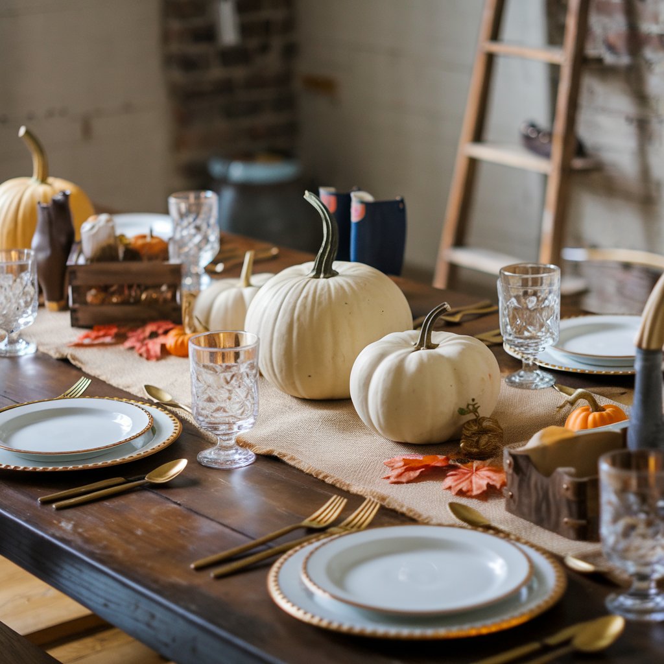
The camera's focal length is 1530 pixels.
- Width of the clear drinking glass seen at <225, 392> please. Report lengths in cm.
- 7 cm
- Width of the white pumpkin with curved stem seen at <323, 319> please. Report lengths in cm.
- 18 cm
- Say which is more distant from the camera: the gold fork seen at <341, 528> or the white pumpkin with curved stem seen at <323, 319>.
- The white pumpkin with curved stem
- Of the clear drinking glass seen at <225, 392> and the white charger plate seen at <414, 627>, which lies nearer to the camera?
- The white charger plate
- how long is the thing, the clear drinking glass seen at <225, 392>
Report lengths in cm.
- 15 cm
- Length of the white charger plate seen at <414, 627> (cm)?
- 25 cm
